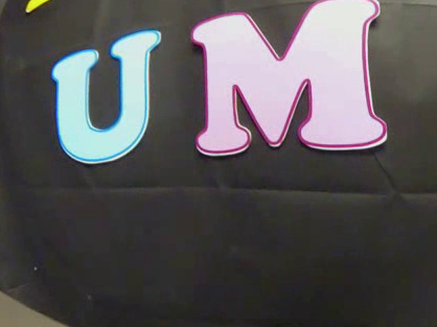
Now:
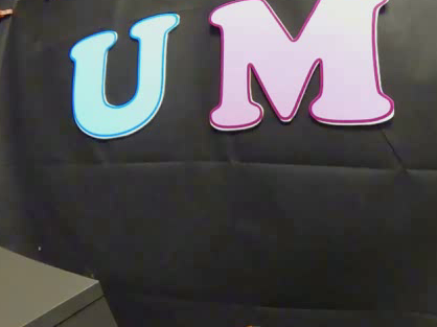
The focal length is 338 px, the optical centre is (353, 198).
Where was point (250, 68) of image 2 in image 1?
[235, 89]
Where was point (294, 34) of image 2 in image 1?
[280, 53]
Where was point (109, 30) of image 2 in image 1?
[90, 49]
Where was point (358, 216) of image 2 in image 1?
[352, 241]
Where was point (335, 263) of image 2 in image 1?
[330, 287]
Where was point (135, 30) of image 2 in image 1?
[116, 49]
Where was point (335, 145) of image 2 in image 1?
[326, 170]
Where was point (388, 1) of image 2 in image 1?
[379, 14]
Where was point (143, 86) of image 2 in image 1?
[127, 108]
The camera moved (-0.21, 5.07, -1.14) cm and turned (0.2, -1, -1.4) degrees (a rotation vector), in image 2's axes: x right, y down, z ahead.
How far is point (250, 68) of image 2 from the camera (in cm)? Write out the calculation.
Match in image 1: (235, 89)
Lens distortion: too large to triangulate
Estimated depth ≈ 55.4 cm
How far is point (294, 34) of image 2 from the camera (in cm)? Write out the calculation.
Match in image 1: (280, 53)
Lens distortion: too large to triangulate
Estimated depth ≈ 53.4 cm
